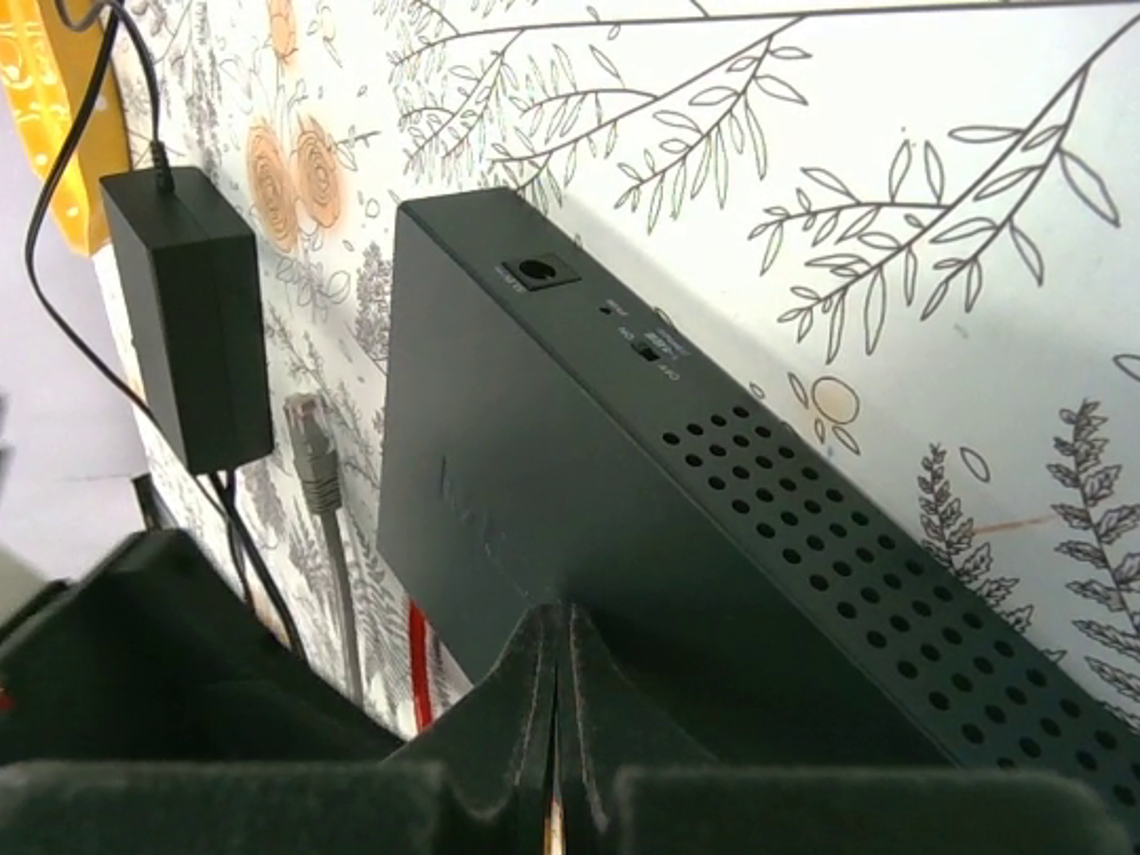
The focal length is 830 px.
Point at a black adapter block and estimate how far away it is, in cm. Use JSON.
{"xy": [184, 248], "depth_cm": 27.9}
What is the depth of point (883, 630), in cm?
10.3
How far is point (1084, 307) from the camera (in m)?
0.090
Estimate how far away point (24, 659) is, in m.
0.183
